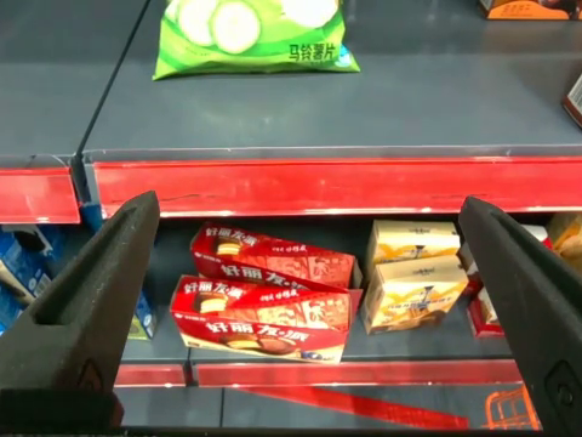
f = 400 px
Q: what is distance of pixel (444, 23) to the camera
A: The picture puts pixel (444, 23) at a depth of 427 mm.
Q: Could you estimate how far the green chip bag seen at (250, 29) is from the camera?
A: The depth of the green chip bag seen at (250, 29) is 304 mm.
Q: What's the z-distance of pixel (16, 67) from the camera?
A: Along the camera's viewing axis, pixel (16, 67) is 345 mm out.
